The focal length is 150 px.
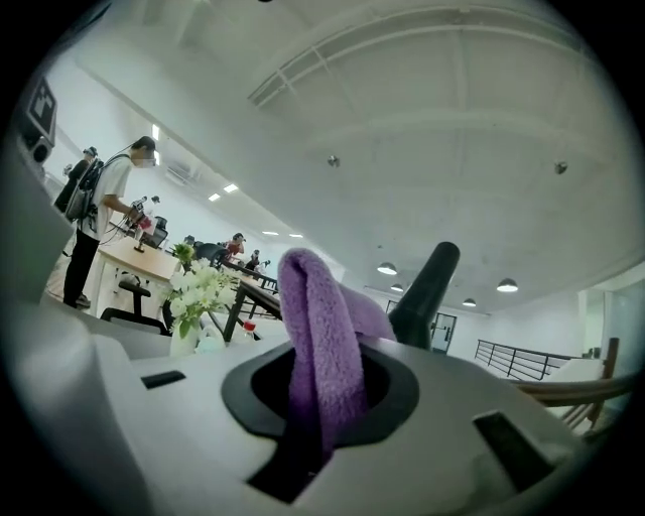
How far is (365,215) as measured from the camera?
3.755 meters

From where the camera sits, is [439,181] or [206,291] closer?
[206,291]

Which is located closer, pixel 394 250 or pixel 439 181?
pixel 439 181

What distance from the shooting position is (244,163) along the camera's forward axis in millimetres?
2076

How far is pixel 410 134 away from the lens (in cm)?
172.7

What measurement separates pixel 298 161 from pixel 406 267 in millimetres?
5164

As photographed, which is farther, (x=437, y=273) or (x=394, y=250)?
(x=394, y=250)

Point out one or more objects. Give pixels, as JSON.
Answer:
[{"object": "cloth", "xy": [317, 344]}]

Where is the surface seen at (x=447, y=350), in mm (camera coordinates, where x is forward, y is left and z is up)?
(4642, -5304, -4143)

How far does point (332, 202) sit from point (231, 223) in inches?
208.53

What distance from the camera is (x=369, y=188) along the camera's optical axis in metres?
3.004

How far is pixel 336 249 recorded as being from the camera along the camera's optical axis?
4478mm

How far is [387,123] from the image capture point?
171.9 centimetres

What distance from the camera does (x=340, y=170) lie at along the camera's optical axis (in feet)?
9.344

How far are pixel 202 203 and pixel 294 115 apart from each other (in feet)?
18.264

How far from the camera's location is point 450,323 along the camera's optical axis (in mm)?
5008

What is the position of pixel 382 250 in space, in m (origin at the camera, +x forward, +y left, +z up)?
(4.923, -2.015, 0.086)

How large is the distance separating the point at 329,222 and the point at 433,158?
262.9cm
